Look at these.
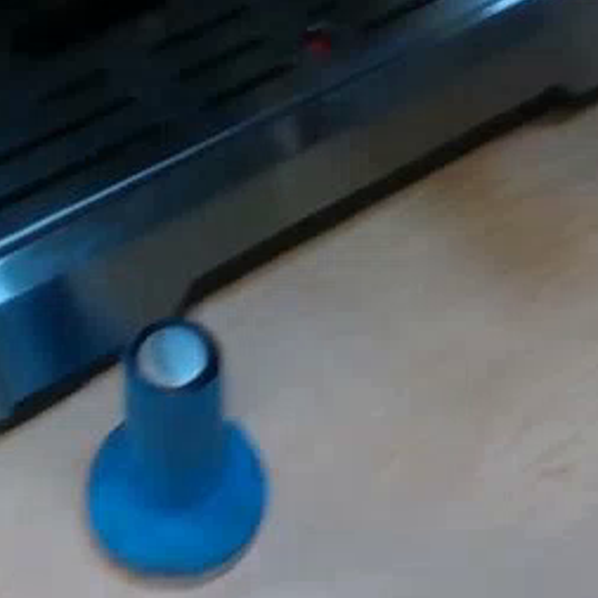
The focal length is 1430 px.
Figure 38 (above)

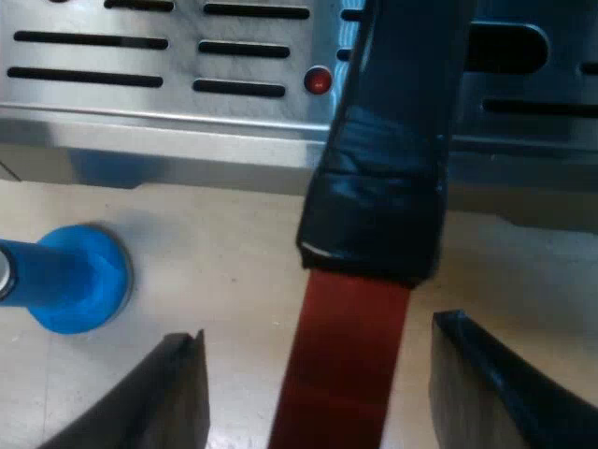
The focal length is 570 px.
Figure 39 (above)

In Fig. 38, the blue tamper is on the left.
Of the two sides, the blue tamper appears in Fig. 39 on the left.
